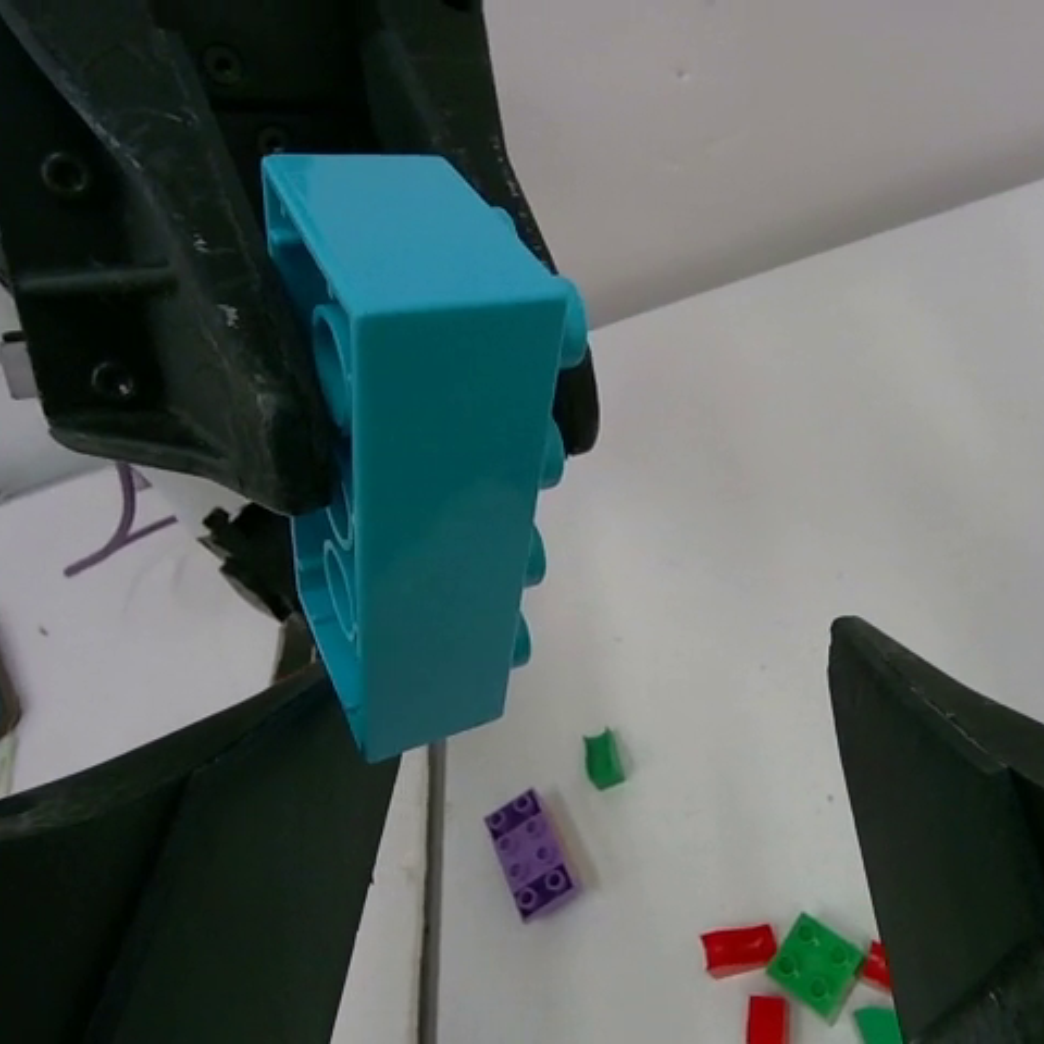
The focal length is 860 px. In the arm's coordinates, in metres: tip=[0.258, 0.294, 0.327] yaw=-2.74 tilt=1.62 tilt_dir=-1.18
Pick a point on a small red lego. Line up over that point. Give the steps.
Small red lego: at (736, 951)
Where the gripper would land: (620, 639)
Gap right in the image ≈ -0.035 m (as if seen from straight overhead; perspective puts the point's pixel right of the landing spot)
Gap up in the image ≈ 0.038 m (as if seen from straight overhead; perspective puts the point's pixel below the landing spot)
Image right, in the arm's axes = (cos(yaw), sin(yaw)) = (cos(-2.74), sin(-2.74)) = (-0.920, -0.391)
Image up, in the arm's axes = (-sin(yaw), cos(yaw)) = (0.391, -0.920)
Move = gap right * image right + gap up * image up = -0.035 * (-0.920, -0.391) + 0.038 * (0.391, -0.920) = (0.047, -0.021) m
Goal = tip + move = (0.258, 0.294) + (0.047, -0.021) = (0.305, 0.273) m
Distance to move = sqrt(0.047^2 + (-0.021)^2) = 0.051 m
Lined up to begin with (within 0.02 m)? 0.051 >= 0.02, so no
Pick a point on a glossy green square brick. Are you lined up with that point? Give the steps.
Glossy green square brick: at (816, 962)
Where the gripper would land: (620, 639)
Gap right in the image ≈ 0.002 m
Gap up in the image ≈ 0.027 m (as if seen from straight overhead; perspective puts the point's pixel below the landing spot)
Image right, in the arm's axes = (cos(yaw), sin(yaw)) = (cos(-2.74), sin(-2.74)) = (-0.920, -0.391)
Image up, in the arm's axes = (-sin(yaw), cos(yaw)) = (0.391, -0.920)
Move = gap right * image right + gap up * image up = 0.002 * (-0.920, -0.391) + 0.027 * (0.391, -0.920) = (0.009, -0.026) m
Goal = tip + move = (0.258, 0.294) + (0.009, -0.026) = (0.267, 0.268) m
Distance to move = sqrt(0.009^2 + (-0.026)^2) = 0.028 m
Lined up (within 0.02 m)? 0.028 >= 0.02, so no
